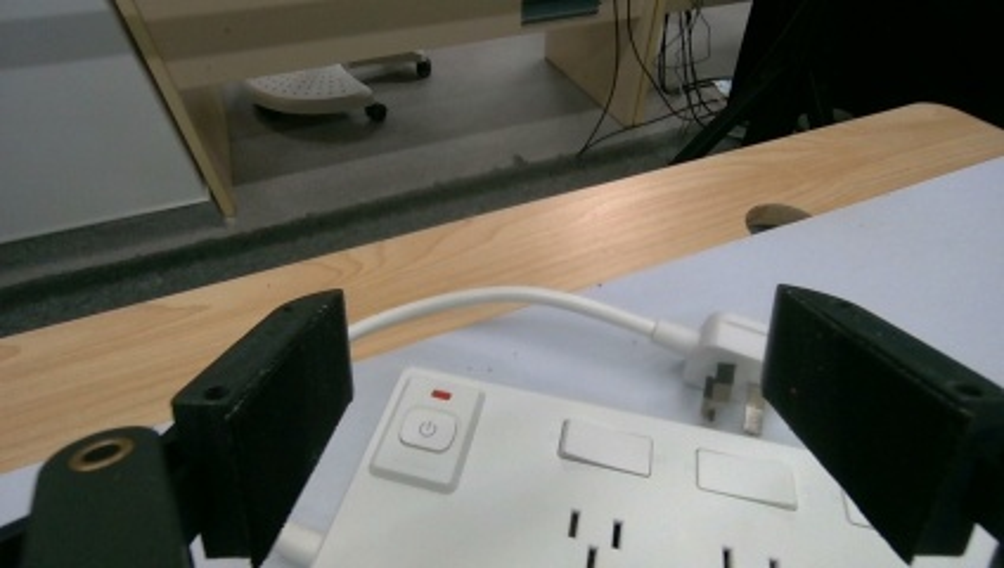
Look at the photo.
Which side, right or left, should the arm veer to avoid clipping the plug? left
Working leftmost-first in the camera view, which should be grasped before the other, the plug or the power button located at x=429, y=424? the power button
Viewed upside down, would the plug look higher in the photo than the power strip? no
